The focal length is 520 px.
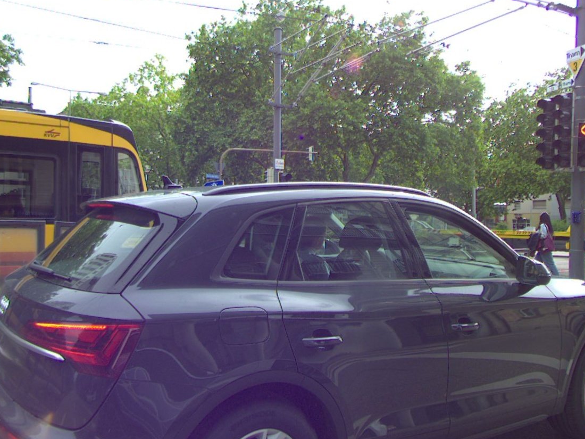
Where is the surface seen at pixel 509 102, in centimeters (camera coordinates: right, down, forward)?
(3045, -1596, 7836)

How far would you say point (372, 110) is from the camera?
3747 cm

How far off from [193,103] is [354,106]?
15502 mm

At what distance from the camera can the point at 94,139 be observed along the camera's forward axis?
1038cm

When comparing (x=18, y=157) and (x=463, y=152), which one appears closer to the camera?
(x=18, y=157)

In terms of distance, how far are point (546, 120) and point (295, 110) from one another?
90.8 feet

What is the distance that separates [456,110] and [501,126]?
3694 cm

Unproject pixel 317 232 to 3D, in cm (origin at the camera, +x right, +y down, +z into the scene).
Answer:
(16, 9, 365)

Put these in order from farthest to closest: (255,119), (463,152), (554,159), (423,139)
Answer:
(463,152) > (255,119) > (423,139) > (554,159)

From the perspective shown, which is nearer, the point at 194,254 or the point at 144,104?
the point at 194,254

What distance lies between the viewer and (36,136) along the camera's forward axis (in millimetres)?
9616

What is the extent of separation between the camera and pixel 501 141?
79212 mm

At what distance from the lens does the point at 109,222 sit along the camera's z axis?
7.95 ft

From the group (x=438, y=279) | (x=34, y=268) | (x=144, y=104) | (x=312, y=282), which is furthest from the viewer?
(x=144, y=104)

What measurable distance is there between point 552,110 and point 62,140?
9419 millimetres

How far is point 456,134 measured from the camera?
4370 cm

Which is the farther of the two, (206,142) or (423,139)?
(206,142)

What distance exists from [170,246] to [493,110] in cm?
8523

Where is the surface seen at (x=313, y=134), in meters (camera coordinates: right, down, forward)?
(1.59, -6.58, 42.80)

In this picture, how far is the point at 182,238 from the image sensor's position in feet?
7.12

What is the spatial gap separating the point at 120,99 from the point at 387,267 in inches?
2455

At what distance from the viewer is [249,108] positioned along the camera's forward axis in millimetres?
43942

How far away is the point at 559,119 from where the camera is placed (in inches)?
413
